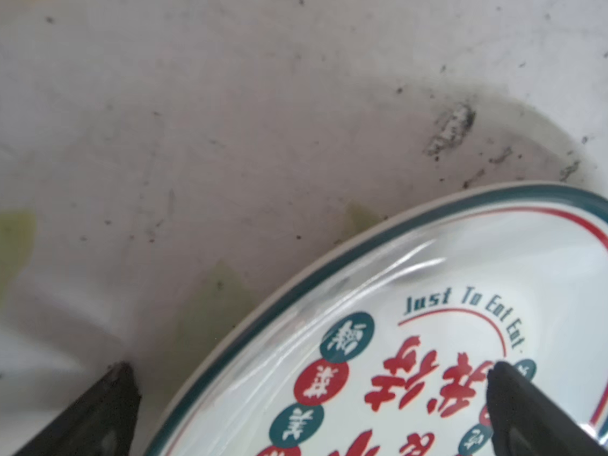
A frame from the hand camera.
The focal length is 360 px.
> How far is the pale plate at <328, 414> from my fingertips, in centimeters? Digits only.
3.4
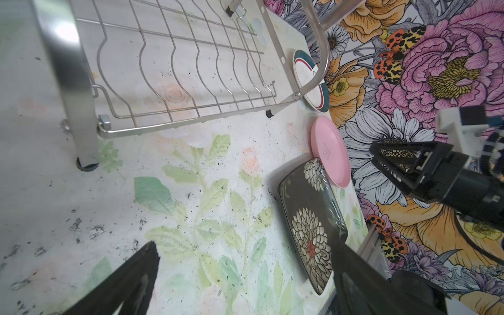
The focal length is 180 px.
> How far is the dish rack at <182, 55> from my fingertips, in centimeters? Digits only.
27.9
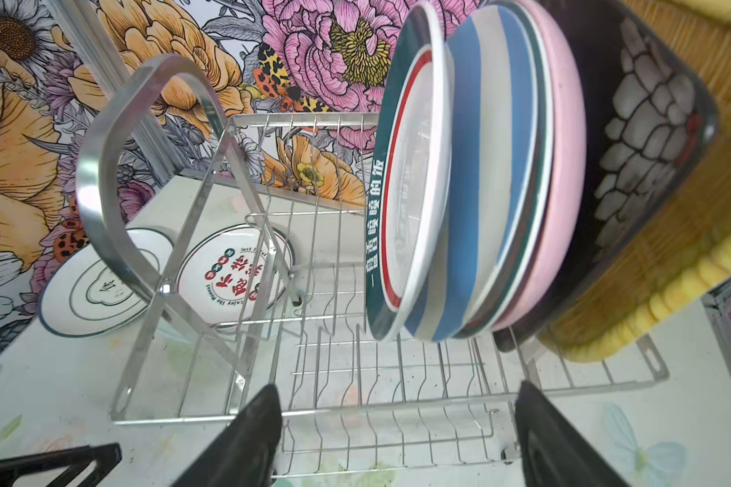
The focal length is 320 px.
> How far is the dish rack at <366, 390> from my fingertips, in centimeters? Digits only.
42.0
